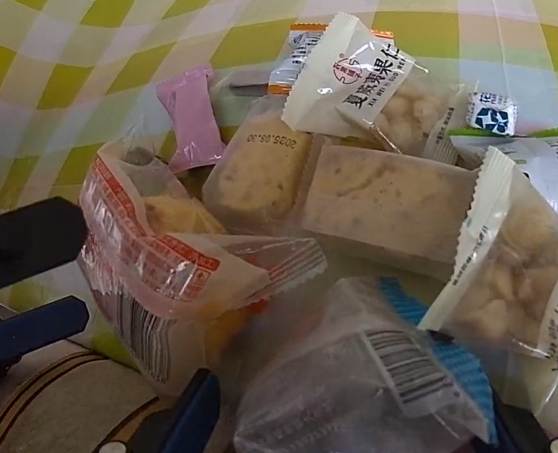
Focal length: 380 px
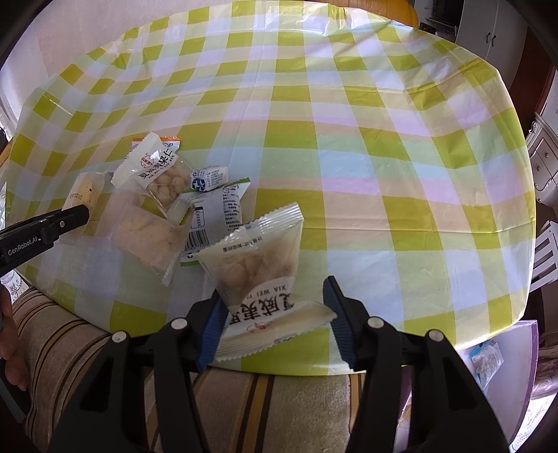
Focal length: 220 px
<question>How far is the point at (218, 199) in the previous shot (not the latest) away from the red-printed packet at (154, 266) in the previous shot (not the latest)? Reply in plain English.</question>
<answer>Around 7.0cm.</answer>
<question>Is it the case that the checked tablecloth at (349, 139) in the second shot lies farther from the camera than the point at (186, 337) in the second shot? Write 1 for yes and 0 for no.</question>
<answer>1</answer>
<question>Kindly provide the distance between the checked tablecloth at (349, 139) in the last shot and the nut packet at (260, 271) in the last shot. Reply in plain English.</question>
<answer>That's roughly 19.3cm.</answer>
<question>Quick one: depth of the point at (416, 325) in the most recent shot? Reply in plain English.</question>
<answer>The point at (416, 325) in the most recent shot sits about 12.4cm away.</answer>
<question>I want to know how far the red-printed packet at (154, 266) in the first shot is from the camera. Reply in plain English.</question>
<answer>10.7cm or so.</answer>
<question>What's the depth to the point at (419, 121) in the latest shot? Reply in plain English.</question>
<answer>About 23.5cm.</answer>
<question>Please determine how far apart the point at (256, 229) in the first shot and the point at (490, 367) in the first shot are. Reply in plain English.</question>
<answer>They're about 10.9cm apart.</answer>
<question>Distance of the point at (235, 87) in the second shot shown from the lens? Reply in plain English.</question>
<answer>The depth is 29.3cm.</answer>
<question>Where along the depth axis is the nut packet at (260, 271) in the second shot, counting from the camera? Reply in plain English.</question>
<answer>Maybe 10.1cm.</answer>
